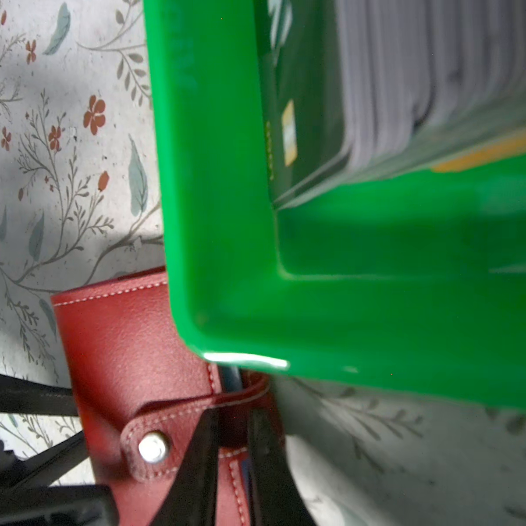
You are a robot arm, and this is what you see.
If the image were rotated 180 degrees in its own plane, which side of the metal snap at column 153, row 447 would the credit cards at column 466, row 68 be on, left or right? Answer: left
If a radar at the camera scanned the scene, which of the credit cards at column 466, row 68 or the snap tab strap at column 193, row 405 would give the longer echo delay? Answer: the snap tab strap
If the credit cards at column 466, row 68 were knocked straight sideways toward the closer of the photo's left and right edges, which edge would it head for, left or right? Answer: right
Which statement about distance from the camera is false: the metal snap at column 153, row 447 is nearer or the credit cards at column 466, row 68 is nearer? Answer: the metal snap is nearer
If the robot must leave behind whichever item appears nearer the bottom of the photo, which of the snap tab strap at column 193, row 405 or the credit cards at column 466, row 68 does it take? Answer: the credit cards
